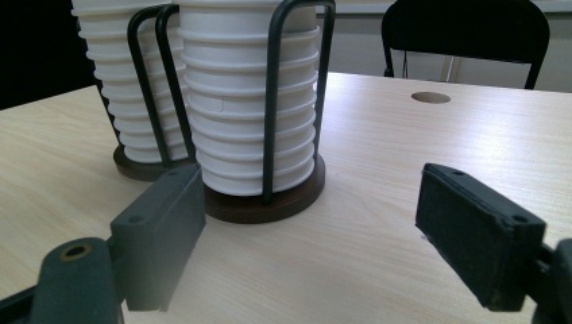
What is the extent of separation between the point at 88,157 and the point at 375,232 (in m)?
0.279

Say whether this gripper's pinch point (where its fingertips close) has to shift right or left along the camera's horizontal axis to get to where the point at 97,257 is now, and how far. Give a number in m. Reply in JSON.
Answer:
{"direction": "left", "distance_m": 0.045}

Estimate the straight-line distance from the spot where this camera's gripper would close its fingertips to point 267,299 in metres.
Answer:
0.074

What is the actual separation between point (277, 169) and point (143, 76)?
115mm

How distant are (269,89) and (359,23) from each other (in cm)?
151.0

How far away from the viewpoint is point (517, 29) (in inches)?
28.07

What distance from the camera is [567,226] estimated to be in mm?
181

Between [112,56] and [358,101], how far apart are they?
291mm

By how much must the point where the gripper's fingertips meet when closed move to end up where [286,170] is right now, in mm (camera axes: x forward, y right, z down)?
(80, -8, -1)

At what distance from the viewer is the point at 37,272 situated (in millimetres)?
168

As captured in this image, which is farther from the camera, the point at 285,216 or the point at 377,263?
the point at 285,216

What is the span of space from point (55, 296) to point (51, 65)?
1.033m

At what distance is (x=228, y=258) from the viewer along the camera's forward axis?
17.1cm

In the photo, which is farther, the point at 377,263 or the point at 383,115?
the point at 383,115

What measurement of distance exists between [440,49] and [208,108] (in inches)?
36.13

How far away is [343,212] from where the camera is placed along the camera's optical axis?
0.202 meters

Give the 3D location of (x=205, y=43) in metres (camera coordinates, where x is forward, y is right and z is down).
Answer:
(0.154, -0.042, -0.062)

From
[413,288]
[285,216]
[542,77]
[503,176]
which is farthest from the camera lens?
[542,77]

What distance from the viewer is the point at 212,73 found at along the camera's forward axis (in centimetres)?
16.1

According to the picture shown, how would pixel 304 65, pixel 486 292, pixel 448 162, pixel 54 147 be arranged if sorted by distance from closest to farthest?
pixel 486 292
pixel 304 65
pixel 448 162
pixel 54 147

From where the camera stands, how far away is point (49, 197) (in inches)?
9.15

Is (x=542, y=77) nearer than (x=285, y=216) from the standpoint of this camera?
No

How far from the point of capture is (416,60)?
144.3 cm

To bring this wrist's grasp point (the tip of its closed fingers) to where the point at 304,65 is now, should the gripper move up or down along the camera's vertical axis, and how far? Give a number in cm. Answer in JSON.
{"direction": "up", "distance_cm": 6.2}

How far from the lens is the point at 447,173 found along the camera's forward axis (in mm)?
89

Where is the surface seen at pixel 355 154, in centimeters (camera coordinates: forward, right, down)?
(27.1, 6.5, -0.7)

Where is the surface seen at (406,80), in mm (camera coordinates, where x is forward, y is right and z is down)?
(474, 197, -132)
